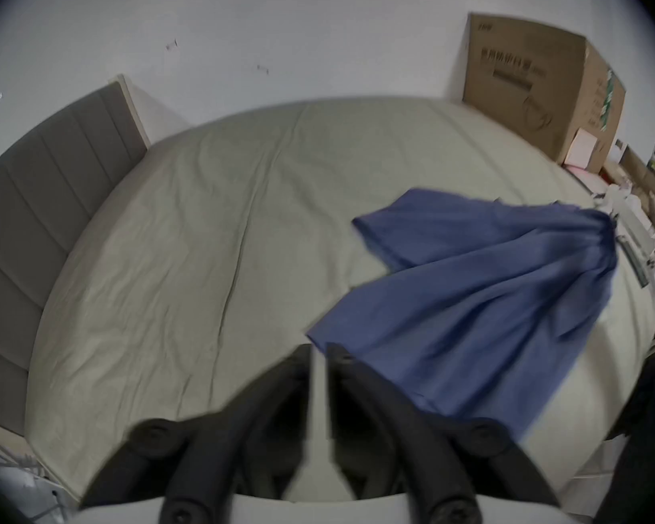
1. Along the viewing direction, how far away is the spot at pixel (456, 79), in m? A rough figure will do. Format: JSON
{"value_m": 0.73}
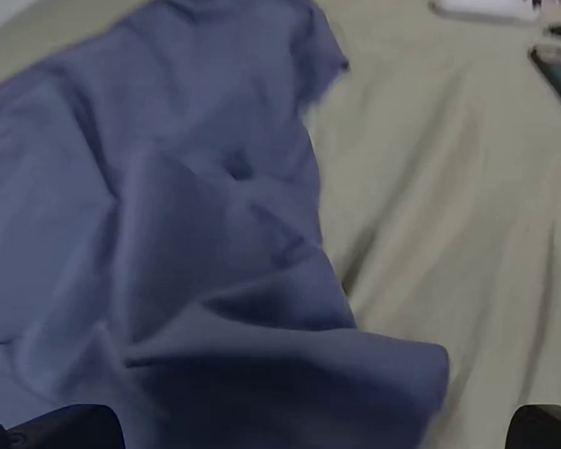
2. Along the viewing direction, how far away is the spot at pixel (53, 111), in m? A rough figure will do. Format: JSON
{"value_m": 0.28}
